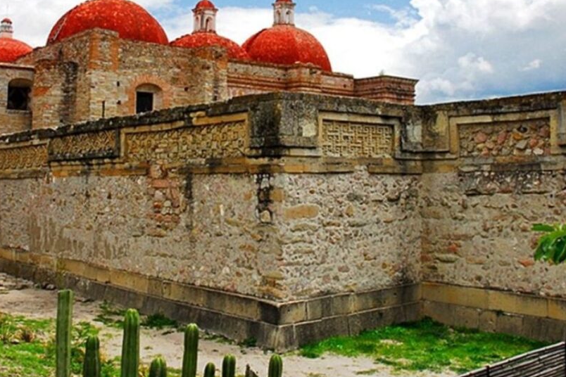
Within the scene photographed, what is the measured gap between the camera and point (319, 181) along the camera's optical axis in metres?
8.98

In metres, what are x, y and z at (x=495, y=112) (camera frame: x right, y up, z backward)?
(2.79, 1.00, -9.31)

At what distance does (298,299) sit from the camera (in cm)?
868

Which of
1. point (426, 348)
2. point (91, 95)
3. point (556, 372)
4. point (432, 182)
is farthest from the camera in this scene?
point (91, 95)

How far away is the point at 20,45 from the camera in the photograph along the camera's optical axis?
100 feet

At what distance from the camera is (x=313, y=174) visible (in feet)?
29.1

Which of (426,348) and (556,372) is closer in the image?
(556,372)

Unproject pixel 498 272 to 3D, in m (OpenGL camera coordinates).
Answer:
(2.82, -1.10, -9.33)

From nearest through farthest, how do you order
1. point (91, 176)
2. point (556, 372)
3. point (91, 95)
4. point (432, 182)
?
point (556, 372) → point (432, 182) → point (91, 176) → point (91, 95)

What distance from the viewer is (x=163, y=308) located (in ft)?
34.0

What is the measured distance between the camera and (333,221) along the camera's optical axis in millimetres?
9142

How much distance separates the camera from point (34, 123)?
24.5 meters

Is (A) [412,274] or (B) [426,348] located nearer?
(B) [426,348]

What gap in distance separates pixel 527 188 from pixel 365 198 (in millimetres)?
2067

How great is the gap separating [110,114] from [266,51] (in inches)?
367

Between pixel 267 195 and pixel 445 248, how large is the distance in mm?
2909

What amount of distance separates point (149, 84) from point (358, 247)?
17.6m

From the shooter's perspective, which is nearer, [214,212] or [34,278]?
[214,212]

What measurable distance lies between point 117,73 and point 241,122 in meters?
16.4

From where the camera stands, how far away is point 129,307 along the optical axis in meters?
11.1

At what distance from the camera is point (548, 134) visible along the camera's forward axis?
348 inches

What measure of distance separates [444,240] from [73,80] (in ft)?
58.9

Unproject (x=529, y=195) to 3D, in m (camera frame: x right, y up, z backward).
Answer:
(3.13, -0.08, -9.02)
